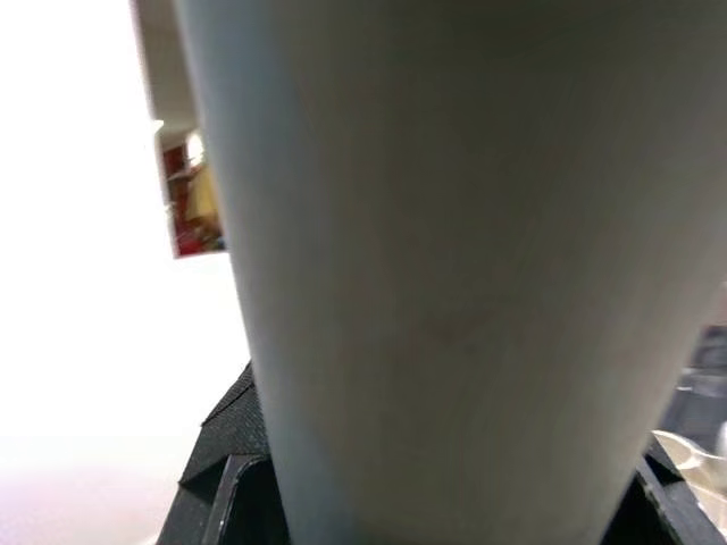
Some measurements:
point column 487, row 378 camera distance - 0.047 m
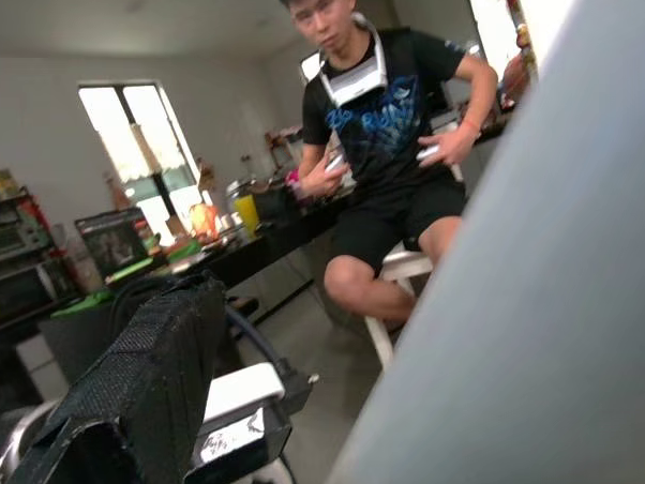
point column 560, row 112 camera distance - 0.101 m
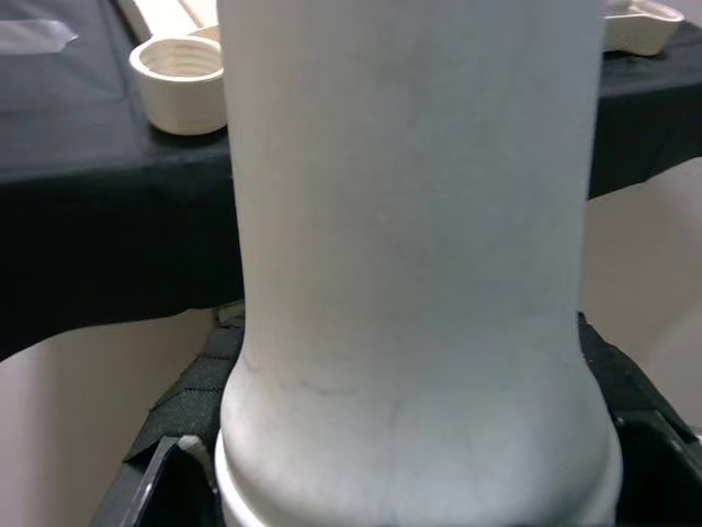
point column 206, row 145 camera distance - 0.285 m
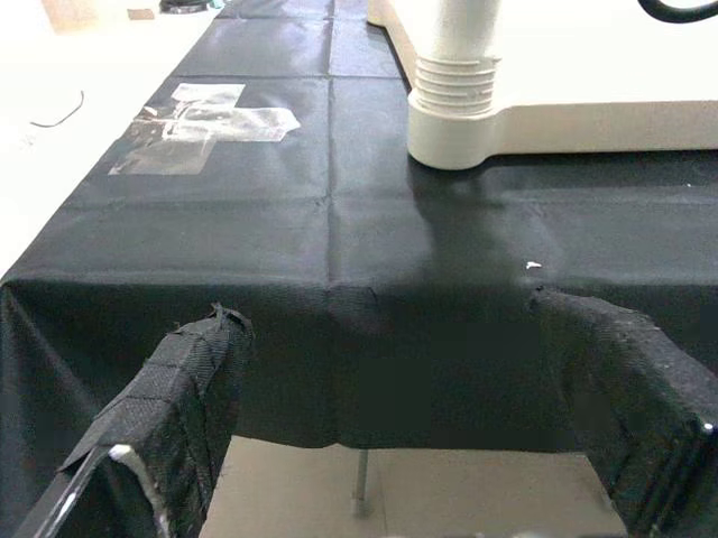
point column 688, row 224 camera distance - 0.248 m
